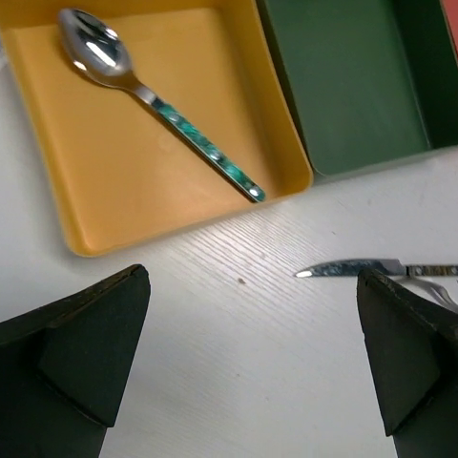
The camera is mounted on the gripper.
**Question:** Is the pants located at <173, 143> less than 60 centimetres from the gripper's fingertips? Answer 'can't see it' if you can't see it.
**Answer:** can't see it

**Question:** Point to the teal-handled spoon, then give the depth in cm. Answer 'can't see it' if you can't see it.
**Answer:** <156, 100>, 31.2 centimetres

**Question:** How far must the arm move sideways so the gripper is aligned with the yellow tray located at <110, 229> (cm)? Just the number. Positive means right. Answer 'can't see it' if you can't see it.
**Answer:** -11.9

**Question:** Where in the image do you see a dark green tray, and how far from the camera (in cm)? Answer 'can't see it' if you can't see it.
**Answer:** <348, 86>, 38.2 centimetres

